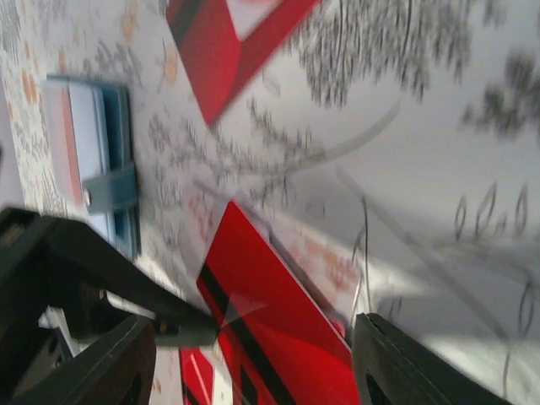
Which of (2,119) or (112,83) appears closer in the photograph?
(112,83)

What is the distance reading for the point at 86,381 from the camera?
0.060 metres

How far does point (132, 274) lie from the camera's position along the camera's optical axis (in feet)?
0.475

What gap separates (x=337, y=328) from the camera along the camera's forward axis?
0.346 feet

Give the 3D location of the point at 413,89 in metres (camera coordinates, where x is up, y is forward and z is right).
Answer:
(0.023, 0.077, 0.030)

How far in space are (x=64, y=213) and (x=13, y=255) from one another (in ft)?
0.884

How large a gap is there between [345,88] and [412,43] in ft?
0.059

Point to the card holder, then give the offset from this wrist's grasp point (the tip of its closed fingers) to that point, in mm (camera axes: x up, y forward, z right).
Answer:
[98, 169], offset (54, 112, -98)

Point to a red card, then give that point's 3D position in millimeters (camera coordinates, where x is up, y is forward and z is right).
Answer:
(271,313), at (-38, 125, 0)

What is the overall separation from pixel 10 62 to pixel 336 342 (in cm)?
55.0

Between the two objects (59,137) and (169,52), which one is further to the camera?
(59,137)

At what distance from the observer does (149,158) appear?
18.1 cm

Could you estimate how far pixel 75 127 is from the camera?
0.231m

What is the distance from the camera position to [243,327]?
140 mm

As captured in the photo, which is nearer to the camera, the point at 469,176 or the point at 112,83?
the point at 469,176

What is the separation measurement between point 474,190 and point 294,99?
51mm

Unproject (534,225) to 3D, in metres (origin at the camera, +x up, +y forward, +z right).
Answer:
(-0.004, 0.065, 0.046)

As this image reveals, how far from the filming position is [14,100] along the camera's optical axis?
0.492 metres

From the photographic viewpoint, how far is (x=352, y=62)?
0.282 ft
